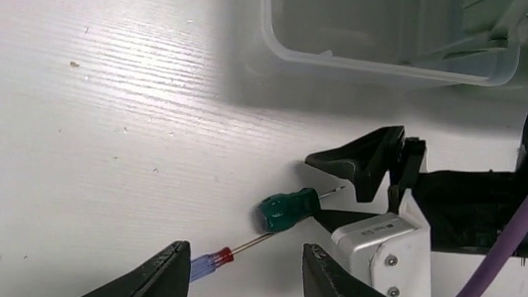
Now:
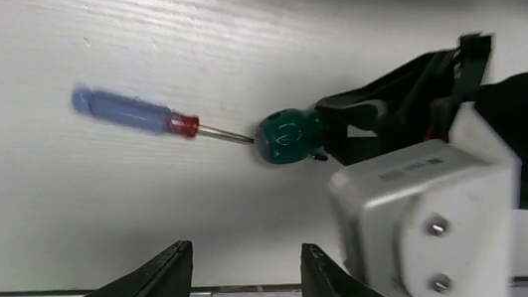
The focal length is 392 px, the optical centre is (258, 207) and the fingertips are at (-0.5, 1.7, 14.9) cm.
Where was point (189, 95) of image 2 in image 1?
[193, 170]
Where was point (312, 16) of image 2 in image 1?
[283, 121]
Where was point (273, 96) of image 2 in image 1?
[254, 174]
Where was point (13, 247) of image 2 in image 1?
[47, 278]
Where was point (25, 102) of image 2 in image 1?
[75, 168]
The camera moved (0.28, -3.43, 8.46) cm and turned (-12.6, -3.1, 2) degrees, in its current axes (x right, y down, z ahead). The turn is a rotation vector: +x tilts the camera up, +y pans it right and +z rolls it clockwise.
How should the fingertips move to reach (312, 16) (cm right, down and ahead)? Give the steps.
Same point in image 1: (283, 121)
Lens distortion: small
Without the rotation = (283, 121) rotated by (12.6, 3.1, -2) degrees = (302, 22)
Disparity in x = 302 - 312 = -10 px
Pixels from centre = 302 - 258 = 44 px
Depth = (focal length * move right - pixels from centre * move ahead) / disparity = (392 * 0.28 - 44 * 8.46) / (-10) = (109.76 - 372.24) / (-10) = -262.48 / (-10) = 26.2 cm
Right of the camera = (x - centre x) * depth / focal length = (312 - 258) * 26.2 / 392 = 3.6 cm
Down from the camera = (y - centre y) * depth / focal length = (16 - 207) * 26.2 / 392 = -12.8 cm
Offset = (right, down, depth) - fingertips = (3.6, -12.8, 26.2) - (-0.5, 1.7, 14.9) = (4.1, -14.5, 11.3) cm
Between the fingers? no
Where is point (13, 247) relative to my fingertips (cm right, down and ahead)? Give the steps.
Same point in image 1: (47, 278)
Lens distortion: small
Without the rotation = (47, 278) rotated by (12.6, 3.1, -2) degrees = (78, 197)
Disparity in x = 78 - 13 = 65 px
Pixels from centre = 78 - 258 = -180 px
Depth = (focal length * move right - pixels from centre * move ahead) / disparity = (392 * 0.28 - (-180) * 8.46) / 65 = (109.76 - (-1522.8)) / 65 = 1632.56 / 65 = 25.1 cm
Right of the camera: about -15.9 cm
Down from the camera: about 2.6 cm
Offset = (right, down, depth) - fingertips = (-15.9, 2.6, 25.1) - (-0.5, 1.7, 14.9) = (-15.4, 0.9, 10.2) cm
Between the fingers? no
